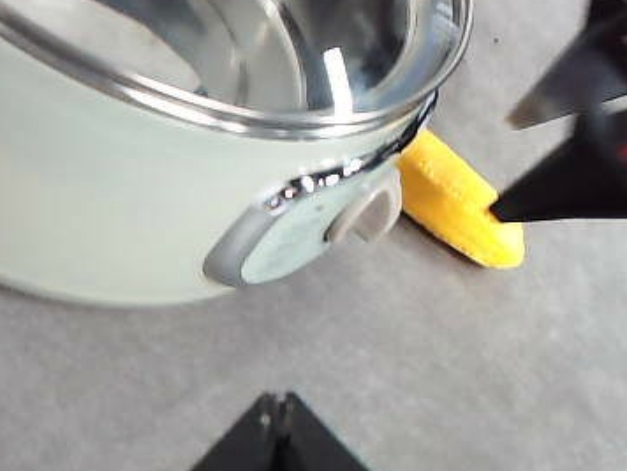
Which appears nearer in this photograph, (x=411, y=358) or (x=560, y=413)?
(x=411, y=358)

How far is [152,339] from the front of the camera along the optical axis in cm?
33.6

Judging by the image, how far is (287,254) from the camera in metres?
0.298

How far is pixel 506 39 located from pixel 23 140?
18.39 inches

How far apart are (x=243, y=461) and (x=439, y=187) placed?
0.344 metres

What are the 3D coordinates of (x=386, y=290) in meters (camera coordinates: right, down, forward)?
(0.038, 0.029, 0.422)

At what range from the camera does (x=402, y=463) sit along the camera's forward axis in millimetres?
370

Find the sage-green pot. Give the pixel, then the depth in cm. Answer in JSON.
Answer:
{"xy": [37, 171], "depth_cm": 23.6}

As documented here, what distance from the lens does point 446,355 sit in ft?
1.375

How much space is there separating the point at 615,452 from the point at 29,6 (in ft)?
1.264

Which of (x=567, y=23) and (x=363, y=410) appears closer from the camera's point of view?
(x=363, y=410)

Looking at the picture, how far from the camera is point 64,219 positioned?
0.827 ft

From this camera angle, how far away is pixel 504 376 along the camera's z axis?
0.433 metres

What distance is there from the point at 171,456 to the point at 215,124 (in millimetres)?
151

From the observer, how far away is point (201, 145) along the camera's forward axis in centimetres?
22.9

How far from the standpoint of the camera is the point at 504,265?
0.463 metres

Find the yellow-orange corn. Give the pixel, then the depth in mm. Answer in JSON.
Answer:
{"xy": [458, 207], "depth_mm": 438}

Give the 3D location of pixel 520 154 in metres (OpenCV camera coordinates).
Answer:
(0.139, -0.054, 0.548)

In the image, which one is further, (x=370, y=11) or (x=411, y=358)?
(x=411, y=358)
